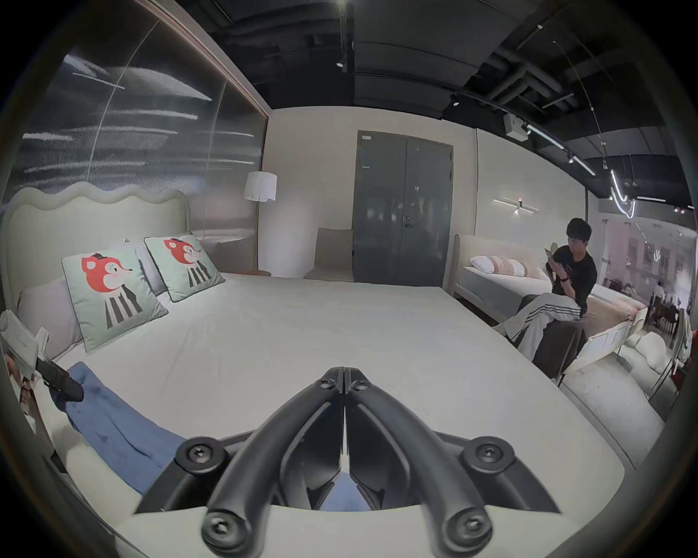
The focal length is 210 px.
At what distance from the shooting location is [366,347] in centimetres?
61.2

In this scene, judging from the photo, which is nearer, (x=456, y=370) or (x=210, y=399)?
(x=210, y=399)

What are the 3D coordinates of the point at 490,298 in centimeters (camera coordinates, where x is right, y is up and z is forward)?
(155.2, -19.5, 192.2)

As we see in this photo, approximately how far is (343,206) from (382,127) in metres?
1.353

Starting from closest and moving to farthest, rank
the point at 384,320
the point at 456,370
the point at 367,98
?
the point at 456,370 < the point at 384,320 < the point at 367,98

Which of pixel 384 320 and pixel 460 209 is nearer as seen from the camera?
pixel 384 320

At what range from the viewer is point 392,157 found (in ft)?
8.373

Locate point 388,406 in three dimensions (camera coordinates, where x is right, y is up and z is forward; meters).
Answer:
(0.016, -0.053, 0.075)

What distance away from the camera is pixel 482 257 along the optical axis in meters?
2.442

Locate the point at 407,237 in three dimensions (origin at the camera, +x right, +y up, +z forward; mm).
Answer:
(837, 607, 2833)

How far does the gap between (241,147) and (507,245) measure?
400.8cm

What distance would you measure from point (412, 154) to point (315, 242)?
1.908m

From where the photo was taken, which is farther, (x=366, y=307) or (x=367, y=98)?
(x=367, y=98)

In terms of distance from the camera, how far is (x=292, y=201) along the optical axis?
2.687 metres

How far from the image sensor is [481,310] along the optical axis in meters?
2.065

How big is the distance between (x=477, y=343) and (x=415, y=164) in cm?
274.8

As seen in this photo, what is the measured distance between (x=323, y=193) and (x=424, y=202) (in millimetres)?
1427

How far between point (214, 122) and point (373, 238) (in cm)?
243.9

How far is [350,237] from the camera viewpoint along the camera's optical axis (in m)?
2.097

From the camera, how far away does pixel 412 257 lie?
2904 mm

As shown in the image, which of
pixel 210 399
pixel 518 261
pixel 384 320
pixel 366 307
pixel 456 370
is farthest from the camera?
pixel 518 261

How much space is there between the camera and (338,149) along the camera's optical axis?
252.7 centimetres

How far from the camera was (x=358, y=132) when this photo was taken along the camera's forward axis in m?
2.458
